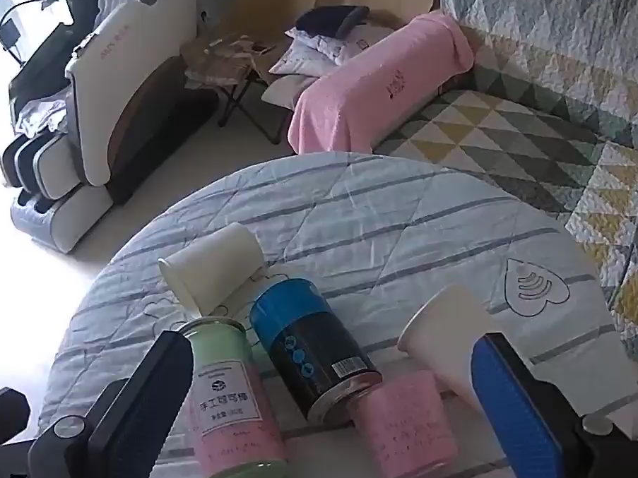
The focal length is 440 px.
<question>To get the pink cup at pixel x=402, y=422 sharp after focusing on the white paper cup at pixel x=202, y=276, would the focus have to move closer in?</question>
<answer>Yes.</answer>
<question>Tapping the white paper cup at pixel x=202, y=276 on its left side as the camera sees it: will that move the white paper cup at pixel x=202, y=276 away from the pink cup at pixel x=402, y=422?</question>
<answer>No.</answer>
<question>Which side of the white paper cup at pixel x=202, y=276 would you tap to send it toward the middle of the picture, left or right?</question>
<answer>Left.</answer>
